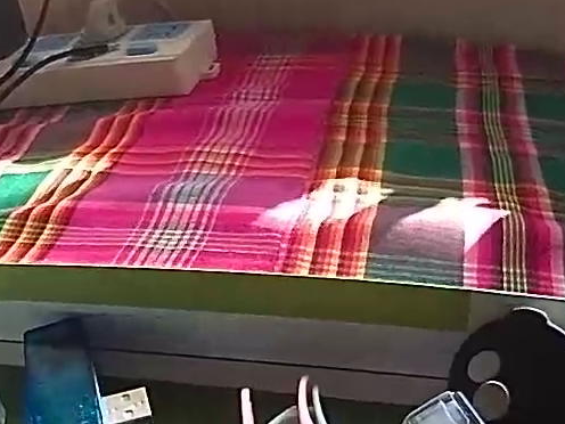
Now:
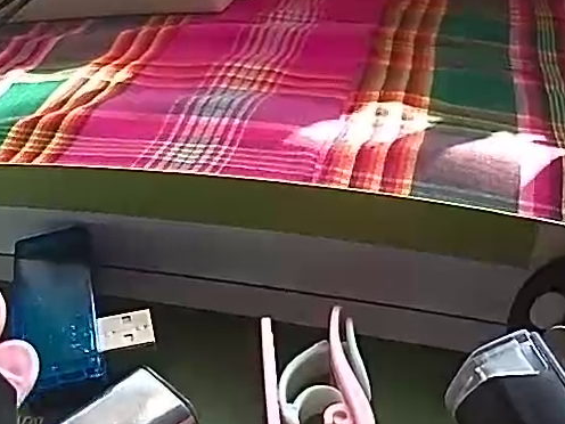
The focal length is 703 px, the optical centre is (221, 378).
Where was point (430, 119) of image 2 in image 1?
[382, 191]
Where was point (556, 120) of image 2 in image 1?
[499, 181]
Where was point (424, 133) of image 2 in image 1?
[377, 207]
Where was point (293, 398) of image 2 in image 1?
out of view
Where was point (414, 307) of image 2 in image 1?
[371, 370]
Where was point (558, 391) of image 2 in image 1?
out of view
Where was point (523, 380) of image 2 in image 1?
out of view
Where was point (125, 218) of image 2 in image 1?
[119, 308]
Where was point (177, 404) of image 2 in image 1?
out of view
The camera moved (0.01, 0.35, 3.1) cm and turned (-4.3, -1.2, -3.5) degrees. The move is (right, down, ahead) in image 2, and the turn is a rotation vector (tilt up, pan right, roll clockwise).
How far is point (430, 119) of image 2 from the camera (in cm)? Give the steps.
Match in image 1: (382, 191)
Lens distortion: too large to triangulate
Depth: about 25.1 cm
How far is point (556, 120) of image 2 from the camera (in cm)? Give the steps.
Match in image 1: (499, 181)
Lens distortion: too large to triangulate
Depth: about 24.8 cm
